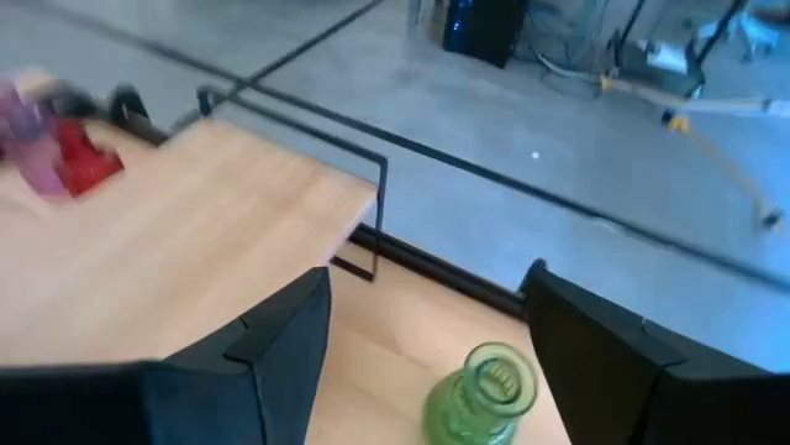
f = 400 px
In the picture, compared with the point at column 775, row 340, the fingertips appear higher.
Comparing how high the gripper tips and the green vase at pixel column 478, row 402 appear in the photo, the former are higher.
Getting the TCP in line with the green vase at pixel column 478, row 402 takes 1.9 inches right and 6.1 inches down.
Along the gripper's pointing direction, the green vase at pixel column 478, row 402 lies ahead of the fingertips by 4.5 inches.
